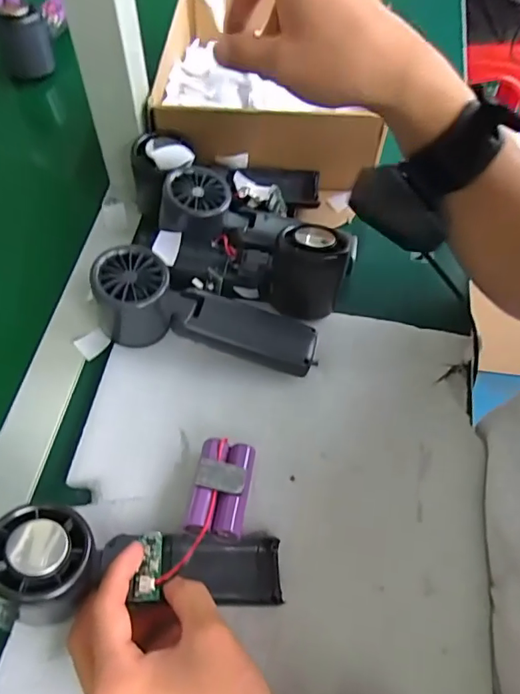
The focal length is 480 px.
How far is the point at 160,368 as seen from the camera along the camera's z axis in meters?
0.358

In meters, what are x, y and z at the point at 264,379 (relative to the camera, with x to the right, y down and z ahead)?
(0.003, 0.029, 0.357)

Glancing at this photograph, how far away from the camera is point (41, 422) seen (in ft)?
1.144

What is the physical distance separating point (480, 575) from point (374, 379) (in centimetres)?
15.1

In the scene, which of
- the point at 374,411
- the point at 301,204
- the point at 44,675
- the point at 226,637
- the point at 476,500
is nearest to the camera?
the point at 226,637

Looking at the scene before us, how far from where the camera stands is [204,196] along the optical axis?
40.5cm

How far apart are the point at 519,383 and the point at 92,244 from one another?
3.888ft

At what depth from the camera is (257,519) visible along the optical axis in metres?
0.302

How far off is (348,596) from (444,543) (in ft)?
0.229

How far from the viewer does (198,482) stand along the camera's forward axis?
0.937ft

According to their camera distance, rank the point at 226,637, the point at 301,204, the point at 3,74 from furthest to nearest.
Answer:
1. the point at 3,74
2. the point at 301,204
3. the point at 226,637

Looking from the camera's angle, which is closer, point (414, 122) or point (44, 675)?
point (44, 675)

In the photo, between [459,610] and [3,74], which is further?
[3,74]

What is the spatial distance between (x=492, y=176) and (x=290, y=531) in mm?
253

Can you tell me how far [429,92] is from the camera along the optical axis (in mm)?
310

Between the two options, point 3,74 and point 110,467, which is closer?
point 110,467

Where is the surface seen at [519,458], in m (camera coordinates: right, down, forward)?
(0.156, 0.071, 0.292)

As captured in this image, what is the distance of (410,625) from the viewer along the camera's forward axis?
0.870 ft

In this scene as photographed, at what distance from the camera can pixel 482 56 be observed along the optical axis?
50.84 inches

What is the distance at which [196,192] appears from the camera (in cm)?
40.7

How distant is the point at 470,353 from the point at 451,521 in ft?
0.462

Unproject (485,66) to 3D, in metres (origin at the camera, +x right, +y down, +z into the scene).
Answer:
(0.530, -0.637, 1.318)

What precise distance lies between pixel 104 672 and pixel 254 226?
13.51 inches
